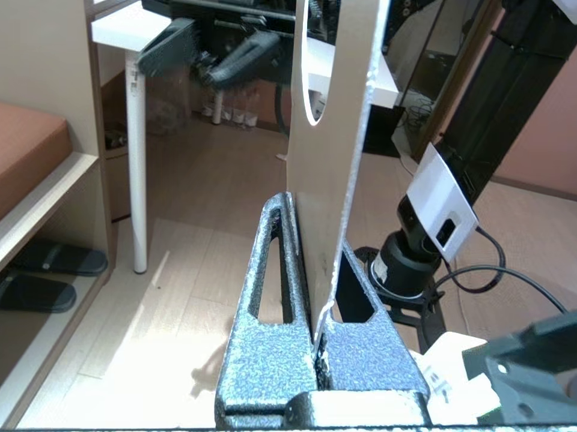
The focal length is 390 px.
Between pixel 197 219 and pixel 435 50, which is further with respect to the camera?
pixel 435 50

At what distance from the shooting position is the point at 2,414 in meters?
0.741

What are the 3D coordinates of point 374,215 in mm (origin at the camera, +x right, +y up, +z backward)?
(365, -1, -1716)

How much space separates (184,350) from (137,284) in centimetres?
25.4

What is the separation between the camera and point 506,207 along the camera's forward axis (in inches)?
80.73

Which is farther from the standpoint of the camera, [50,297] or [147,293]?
[147,293]

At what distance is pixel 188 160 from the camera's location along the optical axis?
5.418ft

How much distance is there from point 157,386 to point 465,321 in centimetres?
101.5

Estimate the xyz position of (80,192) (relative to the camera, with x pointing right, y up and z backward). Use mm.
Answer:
(-521, 57, -937)

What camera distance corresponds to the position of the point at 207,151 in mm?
1749

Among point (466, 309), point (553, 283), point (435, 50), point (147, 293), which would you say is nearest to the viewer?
point (147, 293)

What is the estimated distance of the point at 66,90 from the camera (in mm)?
775

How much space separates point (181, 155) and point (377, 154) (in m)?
1.072

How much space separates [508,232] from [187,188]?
1.457 metres

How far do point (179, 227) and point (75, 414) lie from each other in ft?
2.183

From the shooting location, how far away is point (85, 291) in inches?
38.96

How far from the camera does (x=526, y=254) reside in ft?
5.798

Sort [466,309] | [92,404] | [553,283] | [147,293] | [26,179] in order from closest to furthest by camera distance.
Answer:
1. [26,179]
2. [92,404]
3. [147,293]
4. [466,309]
5. [553,283]

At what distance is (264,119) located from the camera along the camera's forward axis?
2028 mm

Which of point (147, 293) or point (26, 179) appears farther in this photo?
point (147, 293)

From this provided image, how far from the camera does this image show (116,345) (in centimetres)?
97.1

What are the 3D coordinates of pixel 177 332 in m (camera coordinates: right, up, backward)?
(-0.310, -0.322, -1.050)

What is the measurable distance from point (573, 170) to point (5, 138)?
8.324 feet
